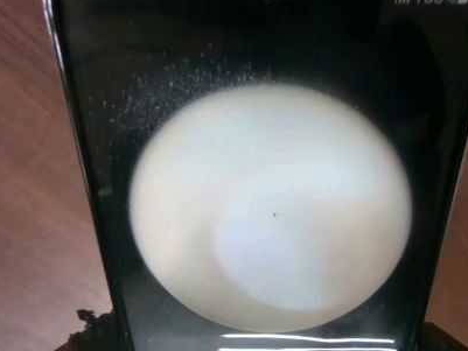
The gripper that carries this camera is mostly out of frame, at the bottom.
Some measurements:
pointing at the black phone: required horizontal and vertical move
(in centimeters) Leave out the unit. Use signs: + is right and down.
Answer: 2.0, -6.8
